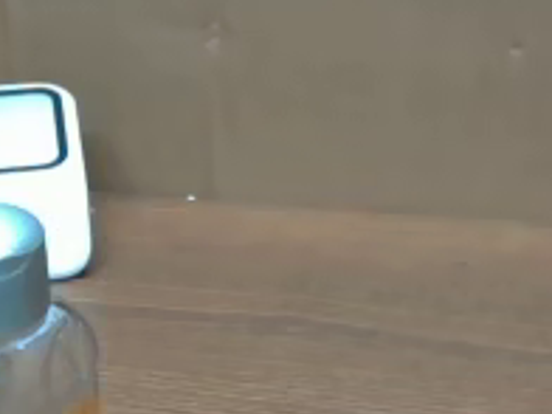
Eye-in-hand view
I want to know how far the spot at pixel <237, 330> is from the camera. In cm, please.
~49.1 cm
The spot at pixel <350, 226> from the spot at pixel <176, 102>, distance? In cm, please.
~14.7 cm
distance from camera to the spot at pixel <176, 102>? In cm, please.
~63.3 cm
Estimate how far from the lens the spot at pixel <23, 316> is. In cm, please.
~22.6 cm
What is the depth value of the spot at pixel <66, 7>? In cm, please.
~62.0 cm
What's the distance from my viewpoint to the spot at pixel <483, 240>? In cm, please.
~59.6 cm
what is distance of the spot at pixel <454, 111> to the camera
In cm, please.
~60.2 cm
